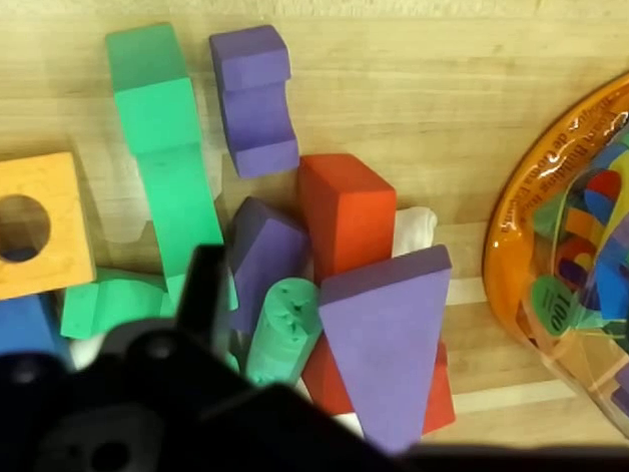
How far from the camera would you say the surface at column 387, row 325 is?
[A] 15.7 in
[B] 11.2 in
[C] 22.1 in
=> [A]
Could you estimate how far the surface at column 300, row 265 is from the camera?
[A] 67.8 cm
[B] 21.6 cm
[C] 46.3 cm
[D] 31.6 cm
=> [C]
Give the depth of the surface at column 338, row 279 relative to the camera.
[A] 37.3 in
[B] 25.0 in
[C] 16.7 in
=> [C]
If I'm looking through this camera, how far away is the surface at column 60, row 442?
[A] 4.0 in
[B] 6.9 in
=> [A]
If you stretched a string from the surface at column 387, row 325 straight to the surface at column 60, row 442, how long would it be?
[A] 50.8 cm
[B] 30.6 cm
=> [B]
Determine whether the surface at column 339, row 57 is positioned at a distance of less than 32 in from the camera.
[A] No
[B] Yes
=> [B]
